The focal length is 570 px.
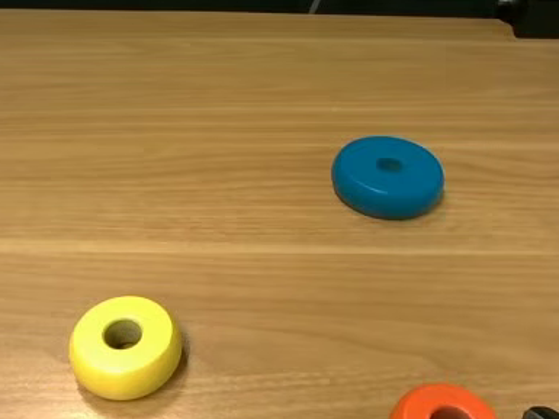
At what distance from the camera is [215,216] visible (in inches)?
13.06

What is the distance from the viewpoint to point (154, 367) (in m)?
0.23

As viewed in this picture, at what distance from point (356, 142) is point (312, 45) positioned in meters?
0.20

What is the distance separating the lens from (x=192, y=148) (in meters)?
0.39

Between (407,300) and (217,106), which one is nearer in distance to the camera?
(407,300)

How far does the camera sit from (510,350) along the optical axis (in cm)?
26.8

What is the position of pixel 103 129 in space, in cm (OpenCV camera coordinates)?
(-12.5, -5.6, 40.0)

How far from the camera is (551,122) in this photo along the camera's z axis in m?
0.44

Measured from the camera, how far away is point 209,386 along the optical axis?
241mm

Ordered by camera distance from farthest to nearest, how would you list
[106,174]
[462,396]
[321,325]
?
[106,174] → [321,325] → [462,396]

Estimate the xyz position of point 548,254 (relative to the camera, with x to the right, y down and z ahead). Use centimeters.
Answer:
(14.9, 2.5, 32.4)

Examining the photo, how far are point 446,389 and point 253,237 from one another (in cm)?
13.6

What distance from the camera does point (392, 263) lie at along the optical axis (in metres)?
0.31

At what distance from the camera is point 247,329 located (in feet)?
0.88

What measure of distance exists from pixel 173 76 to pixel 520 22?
335 mm

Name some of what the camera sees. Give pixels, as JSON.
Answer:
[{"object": "yellow ring", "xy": [125, 373]}]

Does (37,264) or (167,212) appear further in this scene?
(167,212)

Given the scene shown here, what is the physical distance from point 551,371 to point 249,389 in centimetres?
13.7
